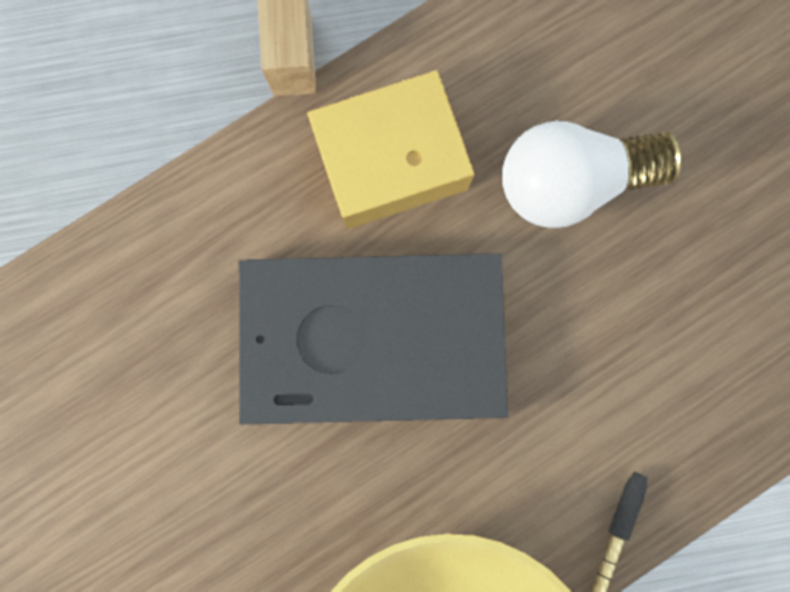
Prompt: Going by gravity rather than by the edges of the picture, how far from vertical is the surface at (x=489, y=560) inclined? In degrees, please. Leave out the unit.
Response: 36

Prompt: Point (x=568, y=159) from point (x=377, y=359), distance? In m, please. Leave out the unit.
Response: 0.13

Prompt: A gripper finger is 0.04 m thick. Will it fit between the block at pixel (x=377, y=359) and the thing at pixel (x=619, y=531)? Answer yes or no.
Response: Yes

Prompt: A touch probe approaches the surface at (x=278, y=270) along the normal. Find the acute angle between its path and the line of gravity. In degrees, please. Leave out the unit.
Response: 0

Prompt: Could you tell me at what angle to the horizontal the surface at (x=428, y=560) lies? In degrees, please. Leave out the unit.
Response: 47

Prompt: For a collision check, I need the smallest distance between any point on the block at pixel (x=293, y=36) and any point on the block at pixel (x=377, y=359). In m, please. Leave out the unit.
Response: 0.09

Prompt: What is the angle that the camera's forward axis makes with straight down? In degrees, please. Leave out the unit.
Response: 5

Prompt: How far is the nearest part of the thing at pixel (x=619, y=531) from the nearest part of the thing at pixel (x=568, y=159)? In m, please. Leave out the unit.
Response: 0.13

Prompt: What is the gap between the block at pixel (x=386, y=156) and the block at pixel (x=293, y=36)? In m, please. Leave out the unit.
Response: 0.02

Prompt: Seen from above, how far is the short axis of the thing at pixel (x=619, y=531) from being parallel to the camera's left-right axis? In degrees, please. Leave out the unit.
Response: 20

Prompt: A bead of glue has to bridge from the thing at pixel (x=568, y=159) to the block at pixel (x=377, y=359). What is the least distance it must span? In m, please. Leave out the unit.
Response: 0.02

